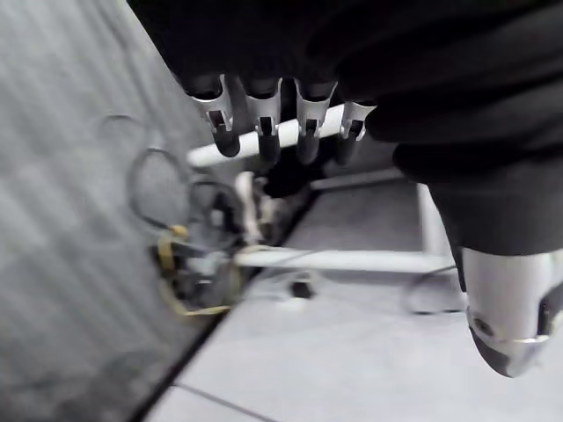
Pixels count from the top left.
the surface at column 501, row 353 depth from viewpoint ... 0.112 m
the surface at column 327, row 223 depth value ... 1.199 m
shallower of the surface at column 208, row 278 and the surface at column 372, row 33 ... the surface at column 372, row 33
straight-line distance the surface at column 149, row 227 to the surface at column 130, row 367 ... 0.352 m
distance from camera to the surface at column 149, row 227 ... 0.699 m
